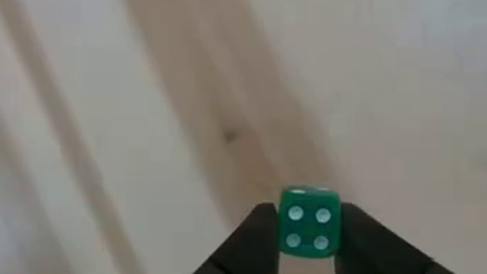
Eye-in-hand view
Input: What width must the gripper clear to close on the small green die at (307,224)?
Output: Maybe 13 mm.
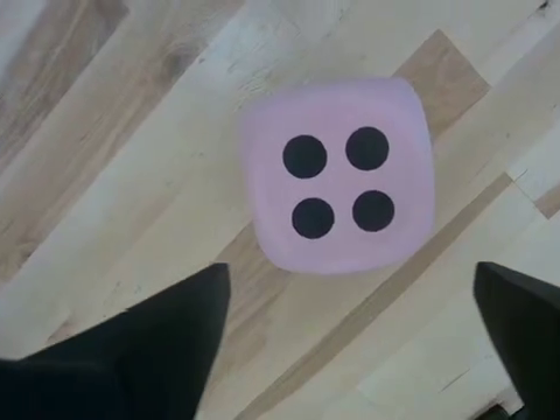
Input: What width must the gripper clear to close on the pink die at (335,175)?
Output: Maybe 76 mm.
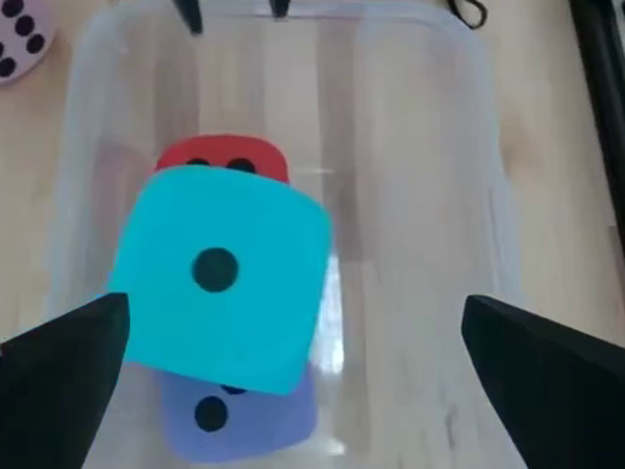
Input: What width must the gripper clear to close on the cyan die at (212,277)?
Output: Maybe 78 mm.
